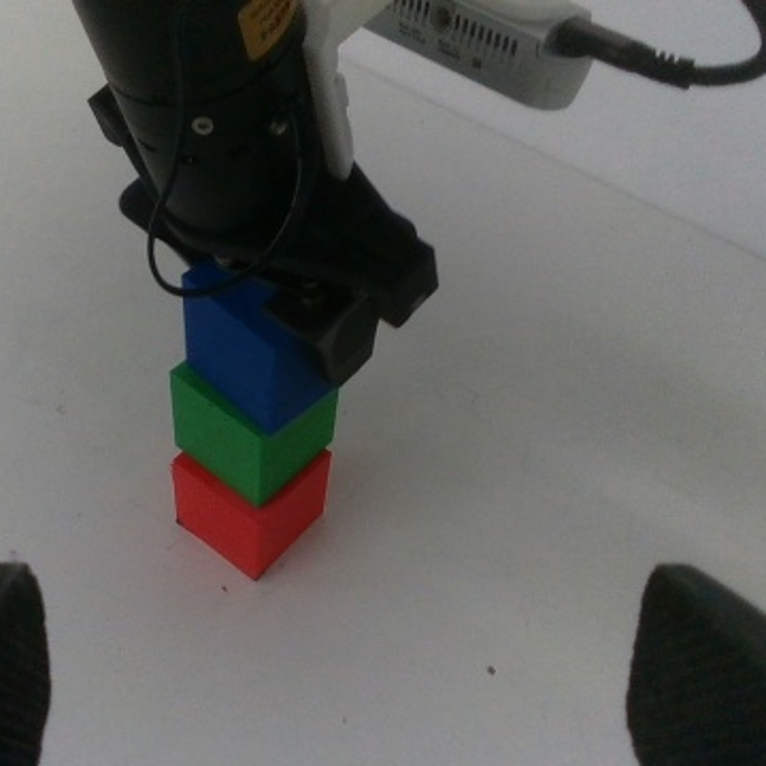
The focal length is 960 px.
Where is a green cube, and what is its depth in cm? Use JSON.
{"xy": [252, 458], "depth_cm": 37.0}
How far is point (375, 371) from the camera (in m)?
0.519
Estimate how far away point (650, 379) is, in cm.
52.7
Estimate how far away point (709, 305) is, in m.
0.565
